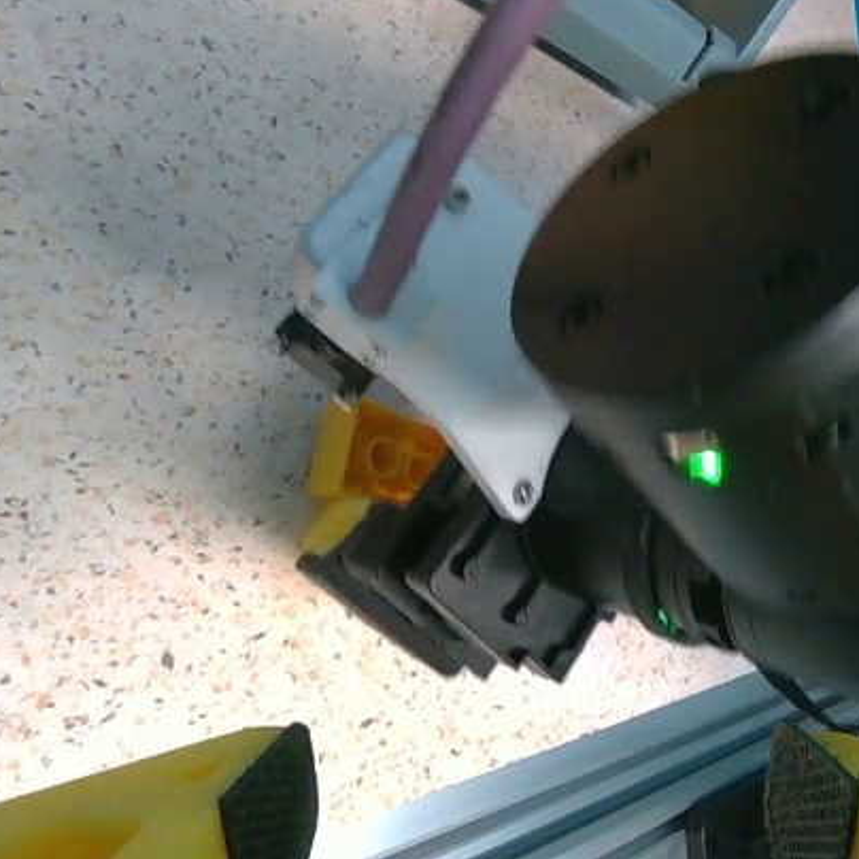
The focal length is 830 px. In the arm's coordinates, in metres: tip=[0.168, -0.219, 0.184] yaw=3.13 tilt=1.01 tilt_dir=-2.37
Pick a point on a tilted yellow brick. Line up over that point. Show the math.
Tilted yellow brick: pixel (388, 458)
Going straight down, the gripper lands at: (34, 678)
Offset right in the image ≈ 0.085 m
Offset up in the image ≈ 0.065 m
Image right, in the arm's axes = (cos(yaw), sin(yaw)) = (cos(3.13), sin(3.13)) = (-1.000, 0.012)
Image up, in the arm's axes = (-sin(yaw), cos(yaw)) = (-0.012, -1.000)
Move = offset right * image right + offset up * image up = 0.085 * (-1.000, 0.012) + 0.065 * (-0.012, -1.000) = (-0.086, -0.064) m
Target = tip + move = (0.168, -0.219) + (-0.086, -0.064) = (0.082, -0.283) m
Length of the move = sqrt((-0.086)^2 + (-0.064)^2) = 0.107 m
Lined up already (within 0.02 m)? 0.107 >= 0.02, so no
